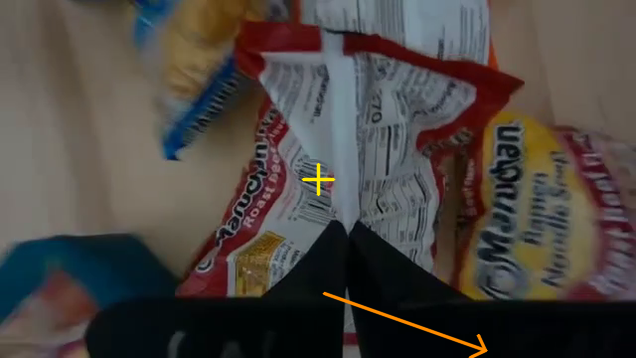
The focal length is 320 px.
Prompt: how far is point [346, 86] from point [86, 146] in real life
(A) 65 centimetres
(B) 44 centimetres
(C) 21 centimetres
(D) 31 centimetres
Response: C

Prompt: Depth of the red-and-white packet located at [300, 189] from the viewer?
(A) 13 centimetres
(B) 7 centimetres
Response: A

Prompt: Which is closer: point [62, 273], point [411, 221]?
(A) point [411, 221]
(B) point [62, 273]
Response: A

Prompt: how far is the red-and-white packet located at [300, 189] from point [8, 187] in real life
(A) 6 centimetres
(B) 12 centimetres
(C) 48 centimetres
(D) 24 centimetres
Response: D

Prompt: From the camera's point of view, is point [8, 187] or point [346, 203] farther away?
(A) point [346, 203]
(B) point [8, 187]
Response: B

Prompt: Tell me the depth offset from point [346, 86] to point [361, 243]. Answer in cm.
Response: -2 centimetres

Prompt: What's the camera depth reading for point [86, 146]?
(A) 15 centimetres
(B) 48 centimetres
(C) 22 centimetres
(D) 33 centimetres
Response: C

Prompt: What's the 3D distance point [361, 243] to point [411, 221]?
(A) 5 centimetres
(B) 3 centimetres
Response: A

